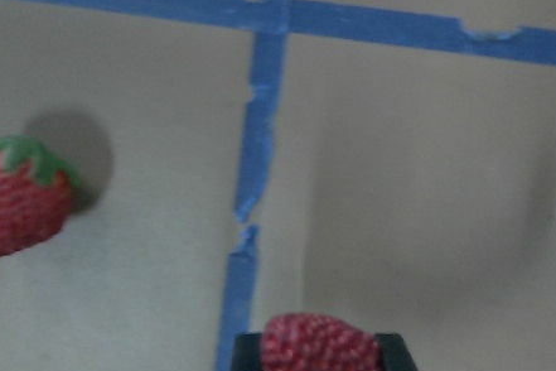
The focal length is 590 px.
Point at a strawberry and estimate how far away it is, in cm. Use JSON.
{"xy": [15, 192], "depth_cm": 15.7}
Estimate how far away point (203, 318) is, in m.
0.185
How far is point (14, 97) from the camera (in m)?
0.182
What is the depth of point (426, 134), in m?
0.172
